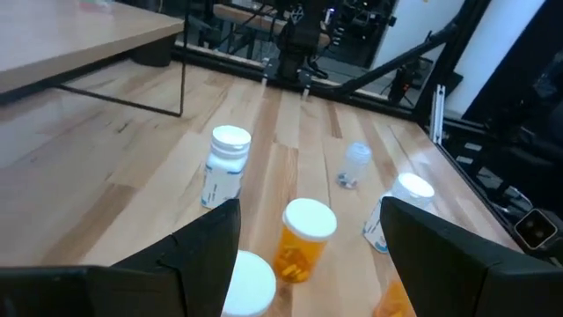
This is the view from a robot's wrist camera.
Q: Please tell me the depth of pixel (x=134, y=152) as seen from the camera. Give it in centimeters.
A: 35.8 cm.
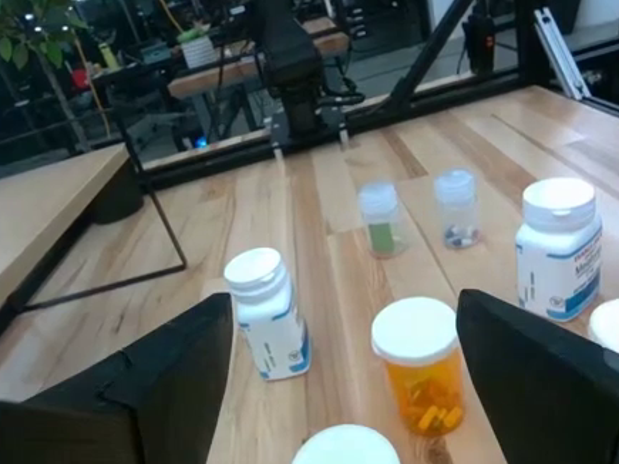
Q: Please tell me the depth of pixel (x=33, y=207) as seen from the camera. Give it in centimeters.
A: 32.8 cm.
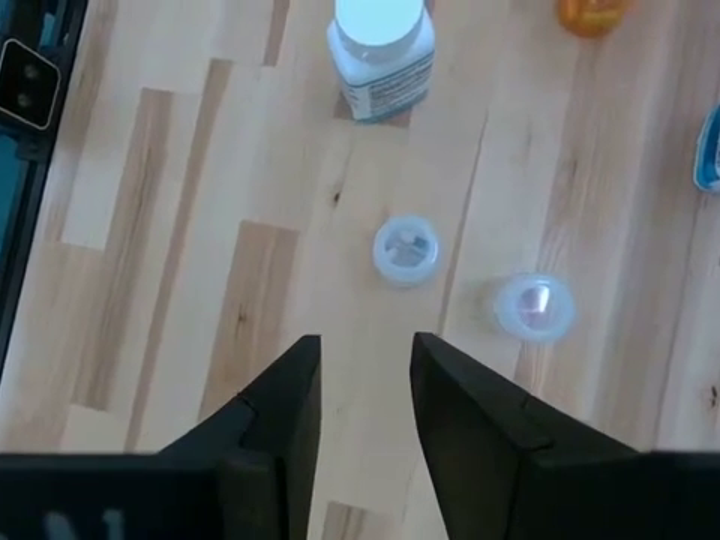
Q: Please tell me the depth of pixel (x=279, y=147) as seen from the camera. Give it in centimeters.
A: 30.1 cm.
